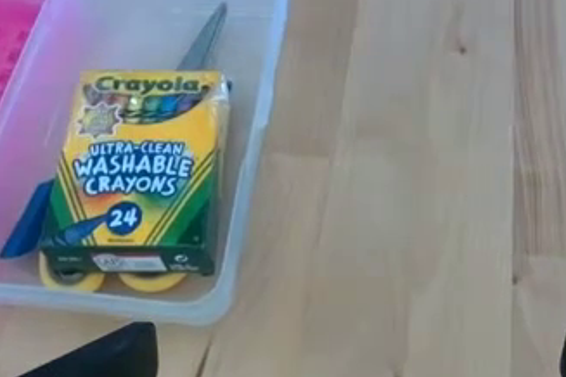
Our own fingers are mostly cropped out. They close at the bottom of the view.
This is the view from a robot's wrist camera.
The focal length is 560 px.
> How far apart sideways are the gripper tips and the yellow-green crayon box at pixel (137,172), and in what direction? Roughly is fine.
Left 9 centimeters
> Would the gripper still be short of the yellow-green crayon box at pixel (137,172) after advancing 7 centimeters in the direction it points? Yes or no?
Yes
